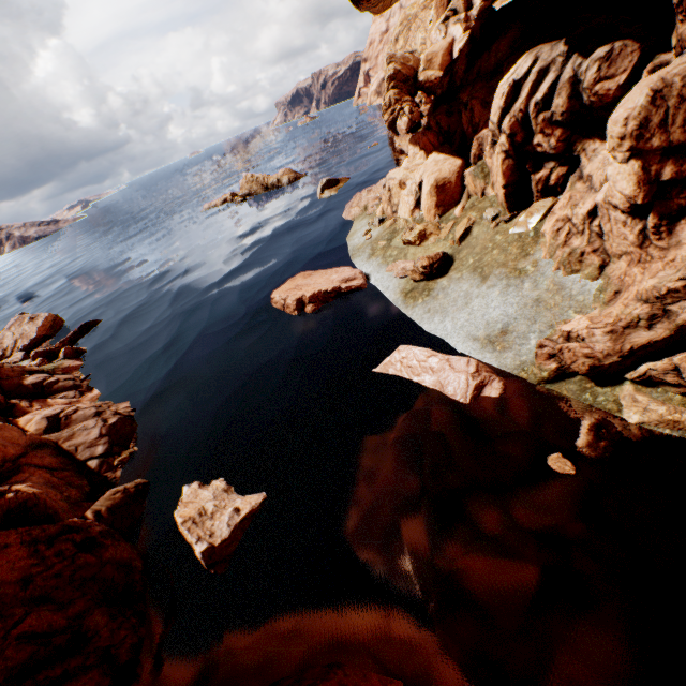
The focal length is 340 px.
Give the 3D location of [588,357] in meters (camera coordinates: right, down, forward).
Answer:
(5.68, 0.33, 7.91)

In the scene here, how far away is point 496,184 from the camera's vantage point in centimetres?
1248

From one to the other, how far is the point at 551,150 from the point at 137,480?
16.6m

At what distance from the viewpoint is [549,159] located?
1062cm

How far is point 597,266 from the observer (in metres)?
8.92

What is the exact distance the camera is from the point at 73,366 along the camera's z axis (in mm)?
20344

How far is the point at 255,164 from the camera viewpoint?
7719 centimetres

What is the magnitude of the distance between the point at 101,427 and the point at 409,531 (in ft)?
39.2

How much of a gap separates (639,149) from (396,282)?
940cm

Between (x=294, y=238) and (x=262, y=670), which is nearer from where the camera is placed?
(x=262, y=670)

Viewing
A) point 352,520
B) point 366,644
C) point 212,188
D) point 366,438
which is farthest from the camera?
point 212,188

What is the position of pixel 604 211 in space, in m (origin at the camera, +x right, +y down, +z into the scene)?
(6.17, -3.10, 8.11)

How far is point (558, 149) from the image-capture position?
1016 cm

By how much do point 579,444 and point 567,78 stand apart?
31.0 feet

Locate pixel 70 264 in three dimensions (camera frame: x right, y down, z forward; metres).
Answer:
(-43.62, -12.60, 54.84)

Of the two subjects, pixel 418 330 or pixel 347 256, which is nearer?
pixel 418 330

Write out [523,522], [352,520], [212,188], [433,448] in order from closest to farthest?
[523,522] < [352,520] < [433,448] < [212,188]

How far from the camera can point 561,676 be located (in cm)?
517

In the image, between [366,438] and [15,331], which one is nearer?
[366,438]

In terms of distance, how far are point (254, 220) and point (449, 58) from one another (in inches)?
1230

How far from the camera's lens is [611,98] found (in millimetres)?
8750

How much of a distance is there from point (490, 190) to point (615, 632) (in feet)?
44.2

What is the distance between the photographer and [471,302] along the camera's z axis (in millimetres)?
11664
